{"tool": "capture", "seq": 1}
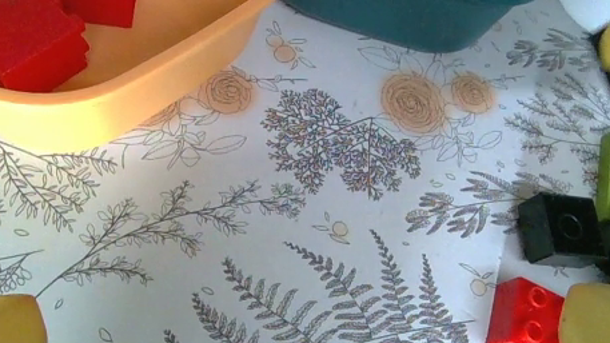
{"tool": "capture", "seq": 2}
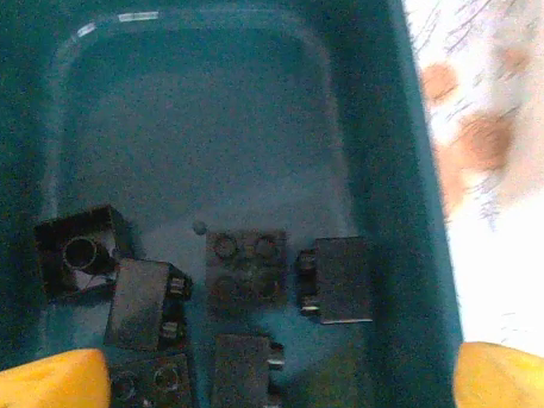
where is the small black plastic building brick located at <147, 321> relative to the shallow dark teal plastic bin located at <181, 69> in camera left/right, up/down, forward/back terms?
left: 0.0 centimeters, down: 10.6 centimeters, back: 6.1 centimeters

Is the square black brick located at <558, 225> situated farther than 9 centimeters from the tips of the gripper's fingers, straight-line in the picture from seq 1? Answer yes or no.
yes

